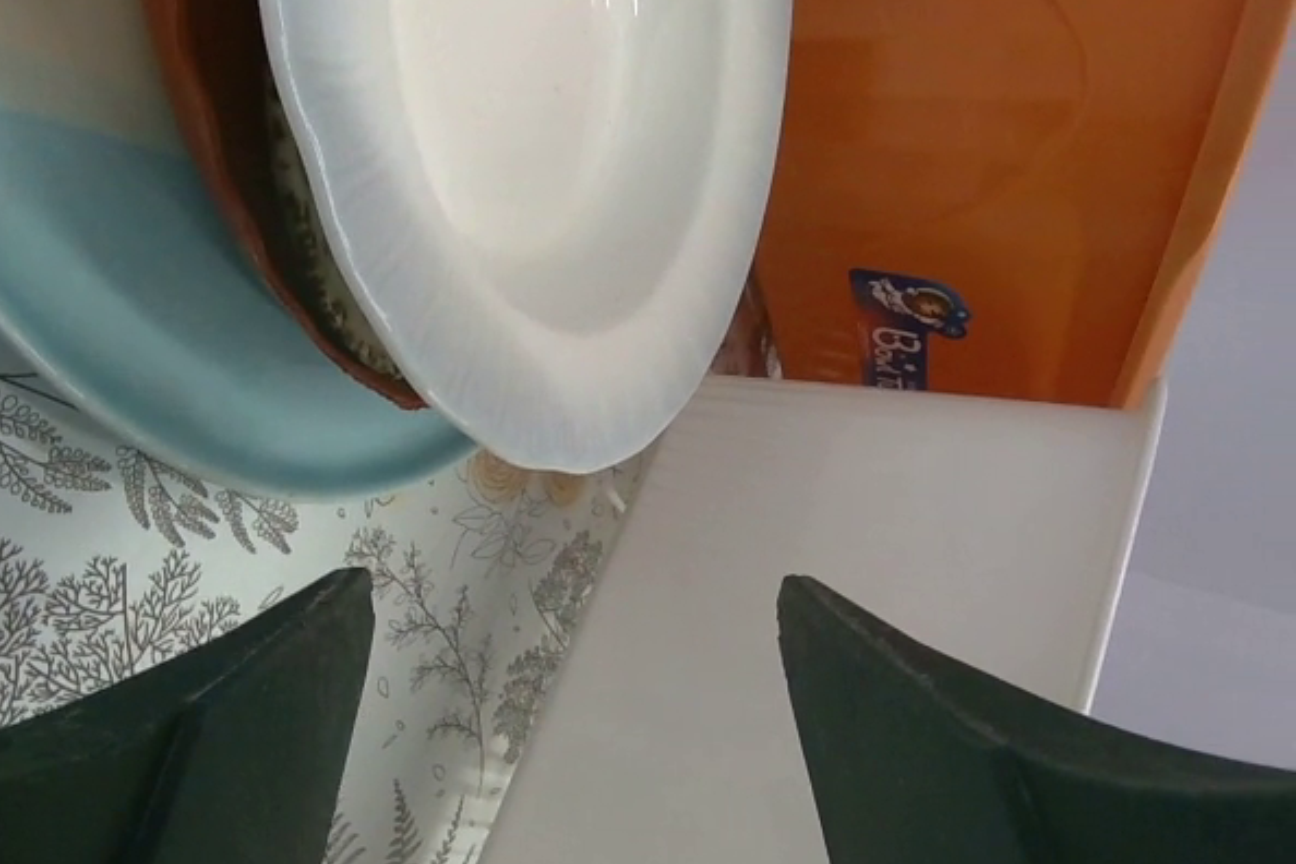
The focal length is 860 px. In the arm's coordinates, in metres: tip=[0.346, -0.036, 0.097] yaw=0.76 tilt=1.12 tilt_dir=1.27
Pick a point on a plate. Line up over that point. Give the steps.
Plate: at (537, 136)
Spot straight below the gripper: (301, 510)
Offset right in the image: about 0.074 m
Offset up in the image: about 0.070 m
Image right, in the arm's axes = (cos(yaw), sin(yaw)) = (cos(0.76), sin(0.76)) = (0.725, 0.689)
Image up, in the arm's axes = (-sin(yaw), cos(yaw)) = (-0.689, 0.725)
Move = offset right * image right + offset up * image up = 0.074 * (0.725, 0.689) + 0.070 * (-0.689, 0.725) = (0.005, 0.102) m
Goal = tip + move = (0.346, -0.036) + (0.005, 0.102) = (0.351, 0.066) m
Length of the move = sqrt(0.005^2 + 0.102^2) = 0.102 m
Lined up before moving (within 0.02 m)? 0.102 >= 0.02, so no
